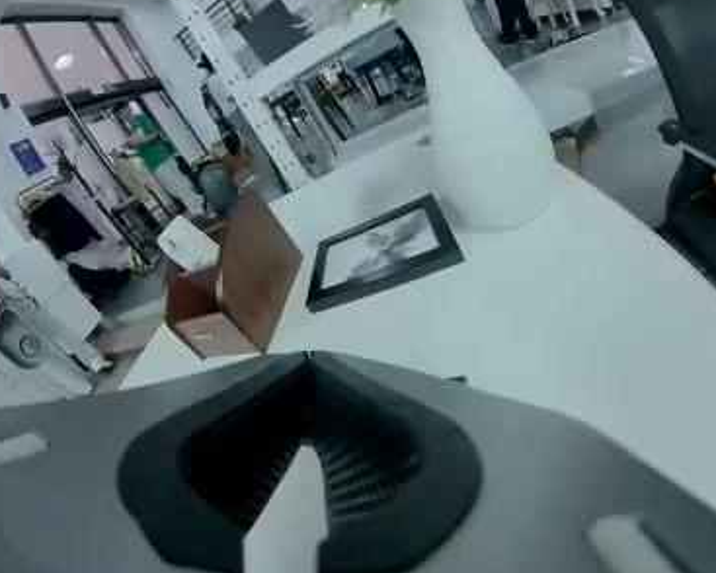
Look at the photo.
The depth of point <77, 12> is 2.08 m.
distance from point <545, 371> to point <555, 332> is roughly 0.03 m
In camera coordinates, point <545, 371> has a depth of 0.16 m.
